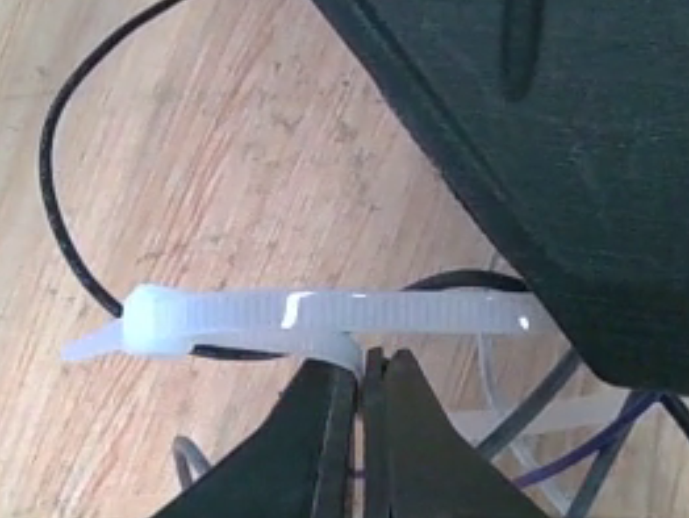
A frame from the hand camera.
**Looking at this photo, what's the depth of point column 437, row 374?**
22.2 cm

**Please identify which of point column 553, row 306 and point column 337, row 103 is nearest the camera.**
Point column 553, row 306

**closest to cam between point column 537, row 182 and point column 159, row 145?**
Point column 537, row 182

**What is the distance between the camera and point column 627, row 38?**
10.1 cm

